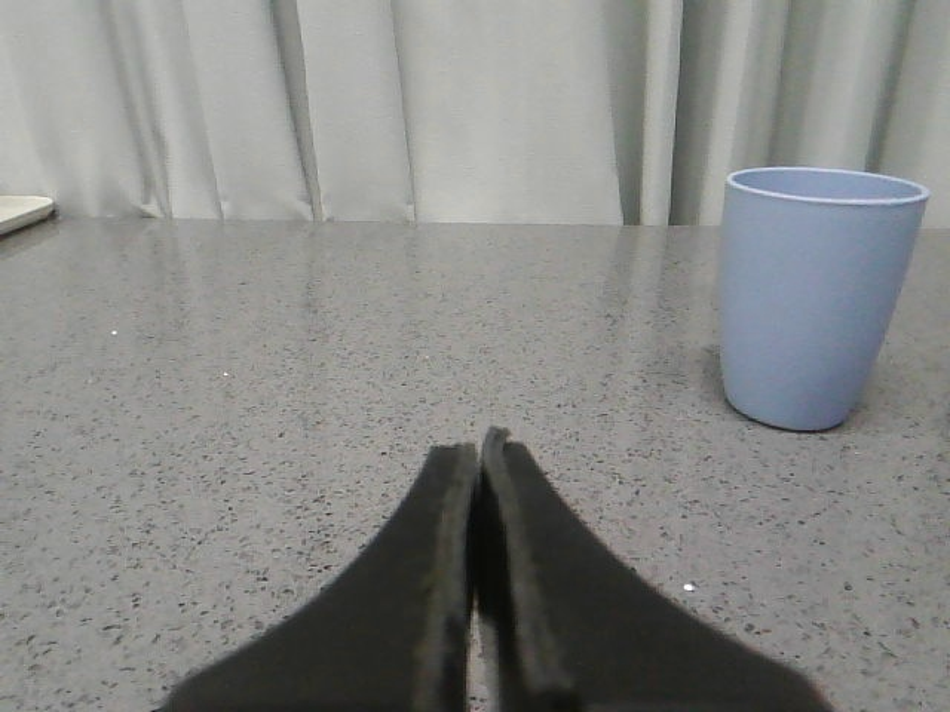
How far does the camera sit from the blue cup at pixel 817,248?
28.0 centimetres
What does the blue cup at pixel 817,248 measure lengthwise?
12.0 centimetres
